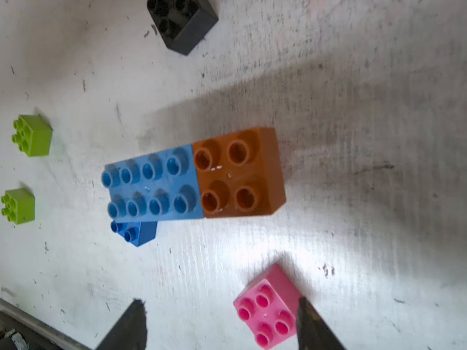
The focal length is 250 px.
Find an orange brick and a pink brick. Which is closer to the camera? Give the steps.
Orange brick: pixel (236, 159), depth ~ 9.5 cm
Pink brick: pixel (268, 301), depth ~ 13.7 cm
Compare the depths: 9.5 < 13.7
Closer to the camera: orange brick
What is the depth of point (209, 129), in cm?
17.1
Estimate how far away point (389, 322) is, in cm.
13.0
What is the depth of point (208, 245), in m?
0.183
